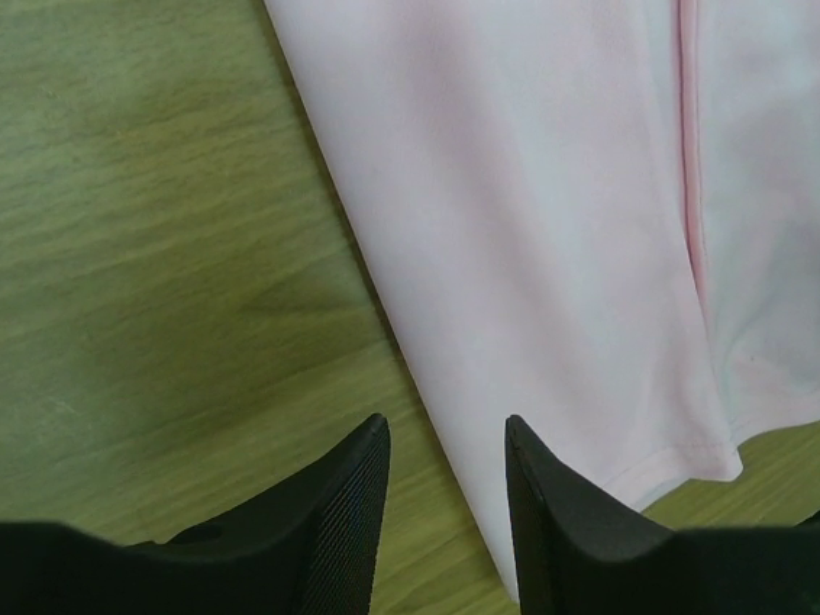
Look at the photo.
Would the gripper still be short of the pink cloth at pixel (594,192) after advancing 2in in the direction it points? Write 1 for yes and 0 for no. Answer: 1
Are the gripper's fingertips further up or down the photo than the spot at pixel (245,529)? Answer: up
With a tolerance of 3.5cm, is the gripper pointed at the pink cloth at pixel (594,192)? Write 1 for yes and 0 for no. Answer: 0
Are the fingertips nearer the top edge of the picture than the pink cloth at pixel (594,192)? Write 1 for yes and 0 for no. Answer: 0
